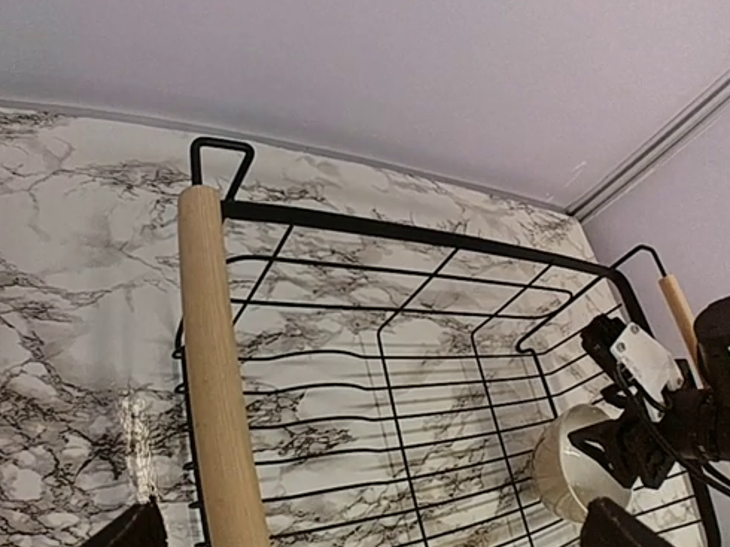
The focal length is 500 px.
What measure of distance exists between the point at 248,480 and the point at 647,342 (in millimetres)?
336

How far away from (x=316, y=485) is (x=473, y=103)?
0.466 m

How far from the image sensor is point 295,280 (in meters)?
0.455

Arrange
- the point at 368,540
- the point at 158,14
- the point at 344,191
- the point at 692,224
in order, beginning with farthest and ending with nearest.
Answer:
the point at 692,224 > the point at 344,191 > the point at 158,14 > the point at 368,540

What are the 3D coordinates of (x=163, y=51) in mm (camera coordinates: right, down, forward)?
(-191, -210, 420)

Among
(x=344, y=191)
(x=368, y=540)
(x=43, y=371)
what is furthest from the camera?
(x=344, y=191)

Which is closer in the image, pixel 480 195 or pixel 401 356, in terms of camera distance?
pixel 401 356

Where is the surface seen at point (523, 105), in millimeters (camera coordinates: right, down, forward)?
(205, -218, 605)

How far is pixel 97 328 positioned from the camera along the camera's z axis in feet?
1.100

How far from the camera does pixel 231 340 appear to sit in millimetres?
173

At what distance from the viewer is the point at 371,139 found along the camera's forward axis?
1.974 ft

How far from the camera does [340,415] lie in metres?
0.404

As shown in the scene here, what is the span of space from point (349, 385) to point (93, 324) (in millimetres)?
216

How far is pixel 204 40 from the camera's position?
424 millimetres

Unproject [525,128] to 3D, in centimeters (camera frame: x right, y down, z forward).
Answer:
(22.0, -19.8, 64.9)

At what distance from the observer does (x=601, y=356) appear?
354 millimetres

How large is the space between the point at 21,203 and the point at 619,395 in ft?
1.813

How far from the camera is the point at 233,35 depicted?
1.402ft

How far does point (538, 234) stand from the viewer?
739 millimetres

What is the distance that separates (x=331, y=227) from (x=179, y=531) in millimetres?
225

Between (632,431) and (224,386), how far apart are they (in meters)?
0.324

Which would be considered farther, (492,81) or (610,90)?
(610,90)

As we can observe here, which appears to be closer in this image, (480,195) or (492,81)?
(492,81)
